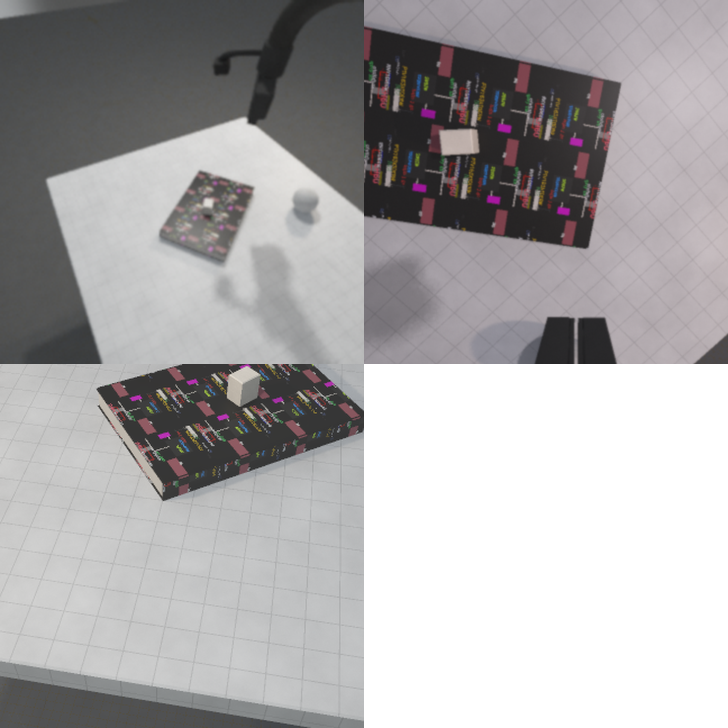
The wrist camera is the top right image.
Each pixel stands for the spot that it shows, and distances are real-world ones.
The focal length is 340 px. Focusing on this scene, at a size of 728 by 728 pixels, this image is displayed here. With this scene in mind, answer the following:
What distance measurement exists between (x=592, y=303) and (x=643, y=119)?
213 mm

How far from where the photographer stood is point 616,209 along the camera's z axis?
1.227 ft

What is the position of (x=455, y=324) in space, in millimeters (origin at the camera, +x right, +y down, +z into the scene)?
(-101, 159, 384)

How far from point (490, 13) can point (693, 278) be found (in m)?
0.358

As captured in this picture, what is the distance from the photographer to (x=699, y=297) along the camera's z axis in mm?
389

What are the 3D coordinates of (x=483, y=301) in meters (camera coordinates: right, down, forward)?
(-0.069, 0.133, 0.382)

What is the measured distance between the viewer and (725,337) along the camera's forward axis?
1.066m

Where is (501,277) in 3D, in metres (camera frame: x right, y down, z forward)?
(-0.049, 0.106, 0.379)

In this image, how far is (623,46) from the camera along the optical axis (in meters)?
0.354

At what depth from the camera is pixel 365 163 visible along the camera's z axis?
1.107 ft

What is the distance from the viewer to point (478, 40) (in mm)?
351

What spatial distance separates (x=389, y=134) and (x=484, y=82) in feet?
0.330

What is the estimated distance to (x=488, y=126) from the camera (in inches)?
13.24

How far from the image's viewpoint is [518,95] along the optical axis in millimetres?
334

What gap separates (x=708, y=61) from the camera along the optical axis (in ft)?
1.175

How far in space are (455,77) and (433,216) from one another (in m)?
0.134
